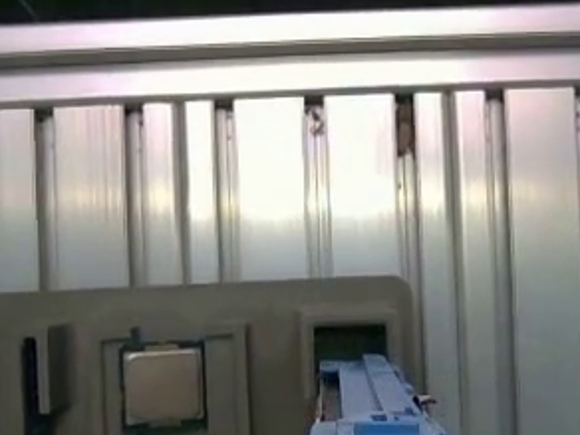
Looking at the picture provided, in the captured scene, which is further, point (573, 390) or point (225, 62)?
point (225, 62)

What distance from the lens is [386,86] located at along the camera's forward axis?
1.160 ft

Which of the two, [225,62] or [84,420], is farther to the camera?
[225,62]

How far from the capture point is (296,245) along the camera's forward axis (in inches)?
13.74

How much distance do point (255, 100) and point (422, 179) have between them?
0.082m

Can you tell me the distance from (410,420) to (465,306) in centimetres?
20.9

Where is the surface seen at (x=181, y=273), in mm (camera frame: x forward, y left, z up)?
(350, 47, -25)

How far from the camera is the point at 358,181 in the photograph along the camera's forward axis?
1.152ft

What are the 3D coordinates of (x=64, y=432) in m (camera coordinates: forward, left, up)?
(0.336, 0.096, -0.092)

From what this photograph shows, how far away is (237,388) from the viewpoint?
1.073 feet

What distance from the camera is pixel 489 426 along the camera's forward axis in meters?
0.336

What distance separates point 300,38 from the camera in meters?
0.356

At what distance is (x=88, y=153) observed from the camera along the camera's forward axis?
0.358 meters

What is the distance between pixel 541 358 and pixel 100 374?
19.0 centimetres

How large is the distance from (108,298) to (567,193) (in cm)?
20.6

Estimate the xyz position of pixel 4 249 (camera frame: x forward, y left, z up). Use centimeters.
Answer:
(35.5, 12.6, -1.5)

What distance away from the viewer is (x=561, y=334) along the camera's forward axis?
1.115 feet

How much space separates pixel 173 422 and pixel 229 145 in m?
0.123

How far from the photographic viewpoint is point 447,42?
0.355 m
